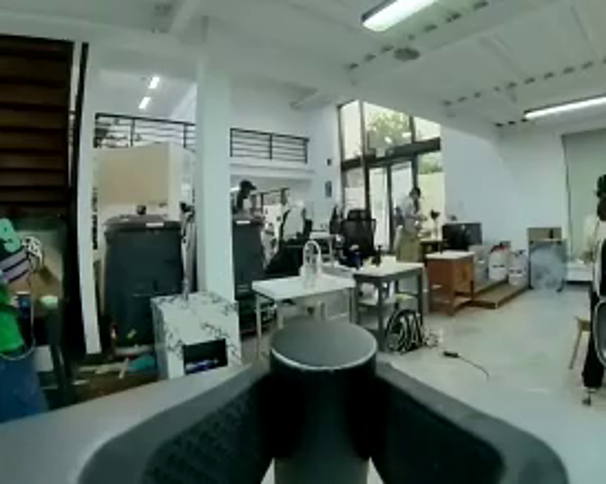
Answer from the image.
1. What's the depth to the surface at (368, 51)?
Somewhere near 288.8 centimetres.
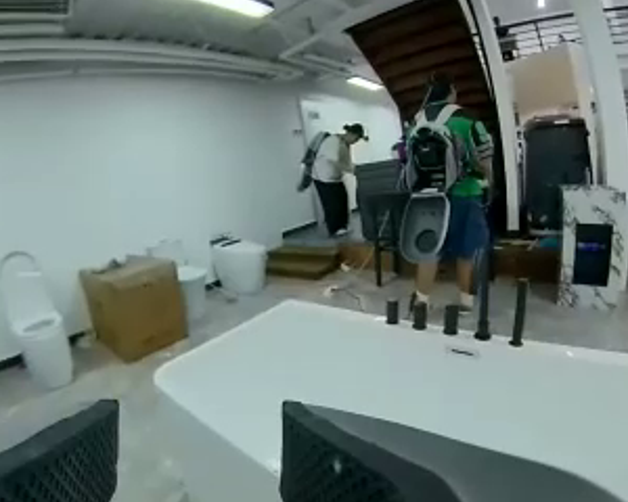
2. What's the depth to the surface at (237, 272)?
Somewhere near 328.2 centimetres.
